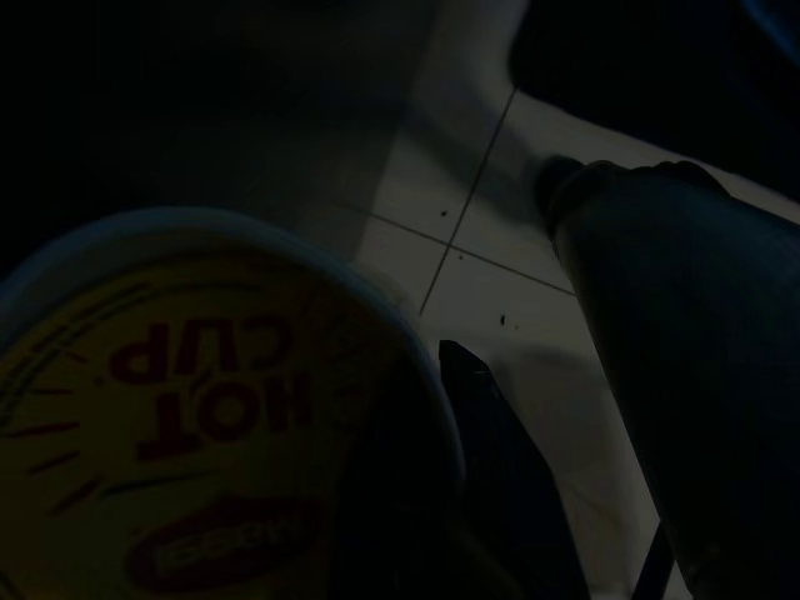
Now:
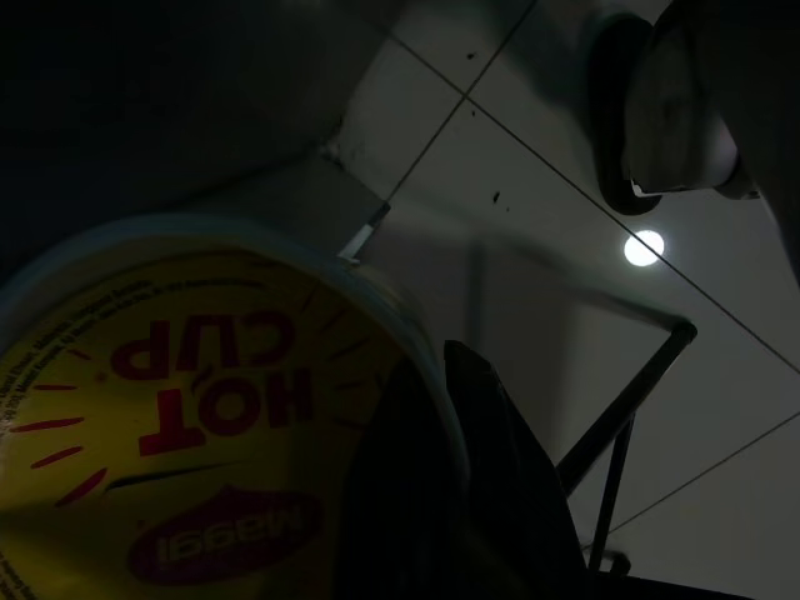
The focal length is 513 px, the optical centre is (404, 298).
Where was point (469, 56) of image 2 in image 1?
[443, 214]
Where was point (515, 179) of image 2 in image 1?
[514, 300]
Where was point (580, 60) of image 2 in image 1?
[539, 192]
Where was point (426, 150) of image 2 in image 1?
[429, 296]
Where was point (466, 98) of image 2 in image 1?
[451, 246]
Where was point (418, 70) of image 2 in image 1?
[402, 236]
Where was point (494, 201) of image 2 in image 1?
[502, 323]
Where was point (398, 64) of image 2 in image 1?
[384, 235]
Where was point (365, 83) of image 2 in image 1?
[361, 257]
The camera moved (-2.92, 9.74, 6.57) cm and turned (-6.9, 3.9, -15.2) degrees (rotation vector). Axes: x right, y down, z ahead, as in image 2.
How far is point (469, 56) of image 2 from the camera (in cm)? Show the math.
In image 1: (443, 214)
Lens distortion: small
Corrected for the turn = (443, 214) rotated by (6.9, -3.9, 15.2) degrees = (438, 159)
Disparity in y = 159 - 56 = 103 px
Pixels from centre = 159 - 298 = -139 px
Depth = (focal length * move down - pixels from centre * move ahead) / disparity = (513 * 9.74 - (-139) * 6.57) / 103 = (4996.62 - (-913.23)) / 103 = 5909.85 / 103 = 57.4 cm
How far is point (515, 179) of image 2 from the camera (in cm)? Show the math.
In image 1: (514, 300)
Lens distortion: small
Corrected for the turn = (514, 300) rotated by (6.9, -3.9, 15.2) degrees = (482, 263)
Disparity in y = 263 - 179 = 84 px
Pixels from centre = 263 - 298 = -35 px
Depth = (focal length * move down - pixels from centre * move ahead) / disparity = (513 * 9.74 - (-35) * 6.57) / 84 = (4996.62 - (-229.95)) / 84 = 5226.57 / 84 = 62.2 cm
